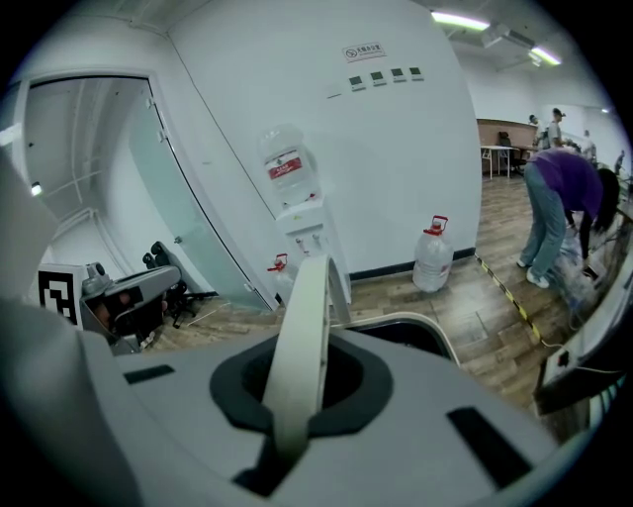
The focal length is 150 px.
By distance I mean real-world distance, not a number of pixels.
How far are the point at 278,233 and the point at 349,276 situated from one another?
2.374ft

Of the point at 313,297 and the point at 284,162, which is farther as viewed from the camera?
the point at 284,162

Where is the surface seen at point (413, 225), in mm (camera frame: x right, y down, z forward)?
(734, -197, 959)

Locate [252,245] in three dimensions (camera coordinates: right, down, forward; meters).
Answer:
(-0.496, -0.060, 1.182)

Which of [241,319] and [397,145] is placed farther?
[241,319]

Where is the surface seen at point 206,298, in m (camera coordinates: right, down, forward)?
(-1.640, 0.711, 1.964)

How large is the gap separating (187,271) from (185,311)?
2.267 ft

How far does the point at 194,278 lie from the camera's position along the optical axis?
182.4 centimetres

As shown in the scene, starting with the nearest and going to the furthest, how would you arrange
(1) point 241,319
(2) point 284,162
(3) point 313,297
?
(3) point 313,297, (2) point 284,162, (1) point 241,319

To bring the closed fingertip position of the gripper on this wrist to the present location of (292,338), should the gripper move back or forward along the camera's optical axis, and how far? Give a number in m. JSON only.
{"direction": "back", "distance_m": 0.043}

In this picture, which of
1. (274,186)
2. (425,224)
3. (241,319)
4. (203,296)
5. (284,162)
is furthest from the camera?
(203,296)

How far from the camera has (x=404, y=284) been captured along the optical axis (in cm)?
108.7

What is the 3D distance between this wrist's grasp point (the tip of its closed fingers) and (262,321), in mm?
1406

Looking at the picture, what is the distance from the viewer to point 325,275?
0.331 ft

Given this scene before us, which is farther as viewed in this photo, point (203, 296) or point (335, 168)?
point (203, 296)

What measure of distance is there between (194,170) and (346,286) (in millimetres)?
1340

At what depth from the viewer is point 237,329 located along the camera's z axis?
1.290 m

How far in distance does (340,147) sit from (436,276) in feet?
3.488

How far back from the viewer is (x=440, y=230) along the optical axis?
75.2 cm

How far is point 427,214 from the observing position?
2.928 feet

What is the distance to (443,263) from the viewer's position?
78.4 centimetres

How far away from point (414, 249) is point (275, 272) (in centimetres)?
110.4

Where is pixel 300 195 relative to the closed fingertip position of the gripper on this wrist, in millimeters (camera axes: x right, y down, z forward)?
(-65, -373, 703)

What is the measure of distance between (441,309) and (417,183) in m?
0.857

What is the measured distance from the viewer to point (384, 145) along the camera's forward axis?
729 mm

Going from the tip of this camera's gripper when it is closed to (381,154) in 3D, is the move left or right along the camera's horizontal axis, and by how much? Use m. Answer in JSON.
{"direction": "right", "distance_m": 0.421}

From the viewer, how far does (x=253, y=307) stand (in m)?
1.462
